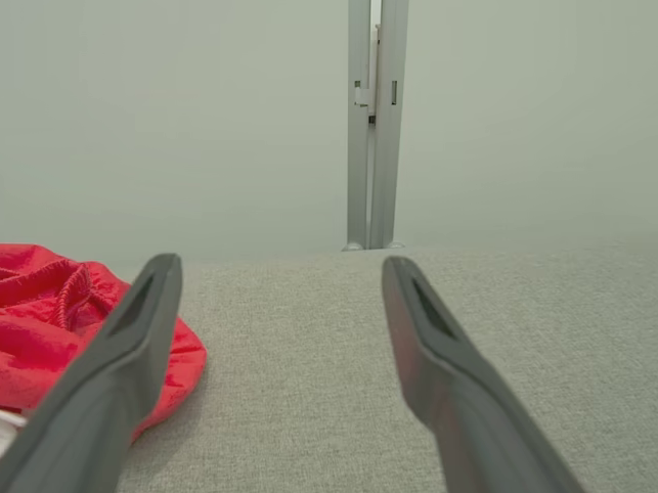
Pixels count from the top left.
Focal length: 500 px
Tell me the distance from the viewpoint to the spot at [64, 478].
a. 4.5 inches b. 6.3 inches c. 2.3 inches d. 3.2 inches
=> c
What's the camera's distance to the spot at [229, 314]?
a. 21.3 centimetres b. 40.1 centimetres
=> b
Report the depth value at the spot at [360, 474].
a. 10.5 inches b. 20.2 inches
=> a
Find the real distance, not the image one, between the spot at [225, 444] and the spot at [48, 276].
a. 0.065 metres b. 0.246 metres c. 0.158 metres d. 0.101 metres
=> c
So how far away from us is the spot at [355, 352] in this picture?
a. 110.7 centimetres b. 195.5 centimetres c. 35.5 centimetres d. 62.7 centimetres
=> c
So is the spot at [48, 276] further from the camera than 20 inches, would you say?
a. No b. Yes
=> a
